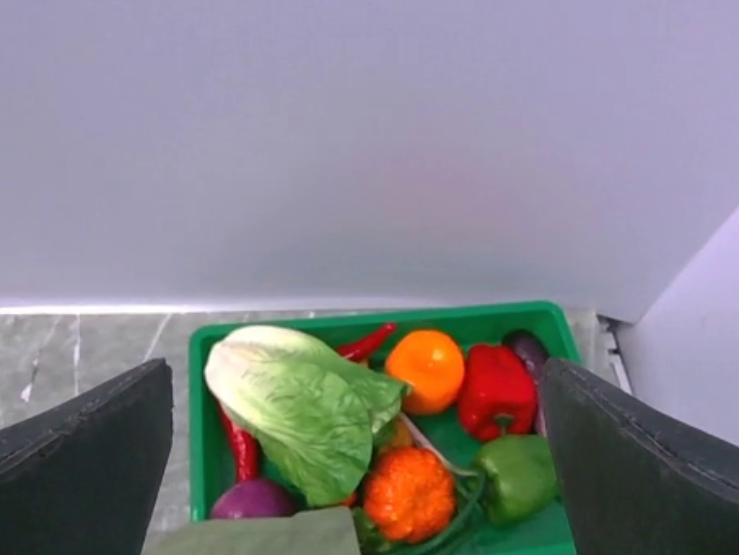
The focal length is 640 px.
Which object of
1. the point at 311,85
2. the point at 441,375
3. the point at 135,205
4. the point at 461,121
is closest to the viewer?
the point at 311,85

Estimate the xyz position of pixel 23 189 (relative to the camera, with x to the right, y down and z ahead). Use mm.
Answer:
(-282, -72, 524)

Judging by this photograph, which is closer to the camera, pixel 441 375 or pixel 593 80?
pixel 593 80

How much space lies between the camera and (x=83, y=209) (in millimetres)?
548

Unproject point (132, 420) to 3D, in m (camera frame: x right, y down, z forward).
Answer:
(-0.046, 0.028, 0.124)

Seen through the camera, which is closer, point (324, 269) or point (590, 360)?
point (324, 269)

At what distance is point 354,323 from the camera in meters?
0.627

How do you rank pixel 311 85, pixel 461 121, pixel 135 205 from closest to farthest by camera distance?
1. pixel 311 85
2. pixel 461 121
3. pixel 135 205

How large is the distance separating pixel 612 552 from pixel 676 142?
47.6 cm

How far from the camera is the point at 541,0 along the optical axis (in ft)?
1.312

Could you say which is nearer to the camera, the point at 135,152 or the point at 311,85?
the point at 311,85

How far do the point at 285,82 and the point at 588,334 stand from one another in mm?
458

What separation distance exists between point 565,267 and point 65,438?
608 mm

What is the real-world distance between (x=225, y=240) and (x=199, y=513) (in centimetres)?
23.9

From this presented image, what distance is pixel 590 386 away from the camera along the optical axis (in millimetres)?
120

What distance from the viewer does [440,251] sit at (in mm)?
621

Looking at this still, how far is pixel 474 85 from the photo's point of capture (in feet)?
1.492

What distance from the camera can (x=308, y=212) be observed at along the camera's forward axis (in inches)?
22.26

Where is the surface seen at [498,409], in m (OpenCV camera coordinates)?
(0.120, 0.123, 0.590)

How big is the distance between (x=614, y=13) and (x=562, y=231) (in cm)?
23.1

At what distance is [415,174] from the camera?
531 millimetres

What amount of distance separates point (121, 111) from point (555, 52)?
12.06 inches

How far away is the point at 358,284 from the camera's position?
664 millimetres
